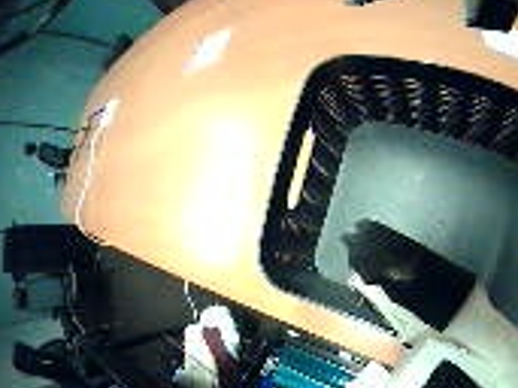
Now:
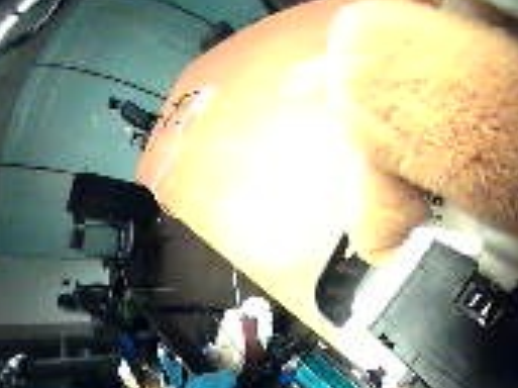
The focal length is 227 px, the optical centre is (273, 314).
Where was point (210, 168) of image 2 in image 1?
[125, 177]
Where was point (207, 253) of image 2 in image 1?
[152, 274]
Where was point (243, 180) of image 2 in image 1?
[159, 176]
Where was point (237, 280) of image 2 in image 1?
[190, 293]
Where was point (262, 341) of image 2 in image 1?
[230, 351]
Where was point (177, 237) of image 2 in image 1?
[118, 268]
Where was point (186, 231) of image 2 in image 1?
[122, 257]
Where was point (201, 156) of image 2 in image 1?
[114, 169]
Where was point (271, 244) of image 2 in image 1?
[202, 234]
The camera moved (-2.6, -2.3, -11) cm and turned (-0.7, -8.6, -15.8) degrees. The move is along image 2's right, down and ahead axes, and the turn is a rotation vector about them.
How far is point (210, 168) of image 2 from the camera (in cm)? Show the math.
Same point in image 1: (125, 177)
Lens distortion: too large to triangulate
Estimated depth: about 85.7 cm
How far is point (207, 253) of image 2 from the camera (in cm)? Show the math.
Same point in image 1: (152, 274)
Lens distortion: too large to triangulate
Estimated depth: about 241.4 cm
